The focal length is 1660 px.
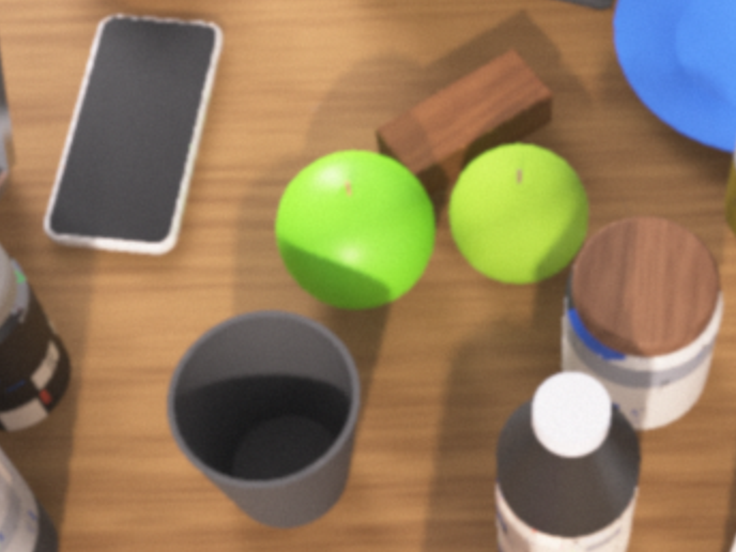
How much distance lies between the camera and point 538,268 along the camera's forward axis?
32.52 inches

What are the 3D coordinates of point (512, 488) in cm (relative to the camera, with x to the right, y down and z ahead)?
(6.0, 8.8, 68.4)

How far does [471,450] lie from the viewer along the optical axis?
2.705ft

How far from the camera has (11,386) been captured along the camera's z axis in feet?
2.64

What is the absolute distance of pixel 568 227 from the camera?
2.692ft

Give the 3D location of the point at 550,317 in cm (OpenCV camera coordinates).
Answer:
(9.5, 2.2, 85.5)

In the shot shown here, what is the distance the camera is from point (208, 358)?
0.77m

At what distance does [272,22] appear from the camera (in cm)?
95.5

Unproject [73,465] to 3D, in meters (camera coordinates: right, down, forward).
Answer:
(-0.146, 0.094, 0.839)

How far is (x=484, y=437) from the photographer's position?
2.714 feet

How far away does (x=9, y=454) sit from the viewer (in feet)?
2.77

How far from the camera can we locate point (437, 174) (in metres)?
0.88
